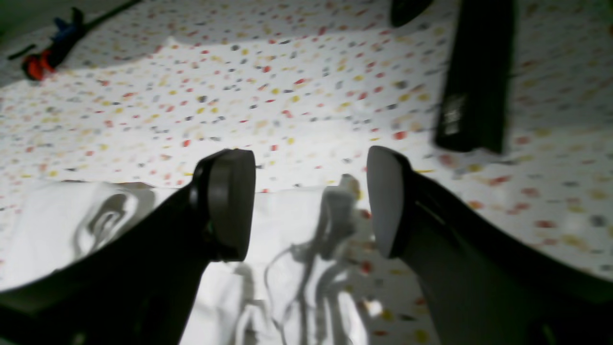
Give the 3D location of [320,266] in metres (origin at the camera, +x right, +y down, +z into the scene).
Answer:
(0.016, 0.107, 0.302)

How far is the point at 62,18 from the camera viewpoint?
58.4 centimetres

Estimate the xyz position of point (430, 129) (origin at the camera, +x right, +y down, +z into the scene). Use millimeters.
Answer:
(159, -56, 337)

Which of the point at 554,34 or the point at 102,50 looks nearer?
the point at 554,34

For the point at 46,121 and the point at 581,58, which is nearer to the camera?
the point at 581,58

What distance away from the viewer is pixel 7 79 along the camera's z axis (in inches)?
20.73

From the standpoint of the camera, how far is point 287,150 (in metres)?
0.366

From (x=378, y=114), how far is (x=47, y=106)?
0.585 meters

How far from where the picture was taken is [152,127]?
0.417 metres

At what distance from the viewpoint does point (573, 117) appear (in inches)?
11.99

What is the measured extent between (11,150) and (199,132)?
0.346 meters

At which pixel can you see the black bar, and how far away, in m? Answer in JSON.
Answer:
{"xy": [474, 76], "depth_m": 0.326}

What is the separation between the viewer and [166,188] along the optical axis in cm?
37.1

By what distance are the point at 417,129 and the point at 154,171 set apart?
0.375 meters

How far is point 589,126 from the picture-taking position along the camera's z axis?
0.974ft

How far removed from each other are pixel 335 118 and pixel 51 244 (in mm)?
416

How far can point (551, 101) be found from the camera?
12.46 inches
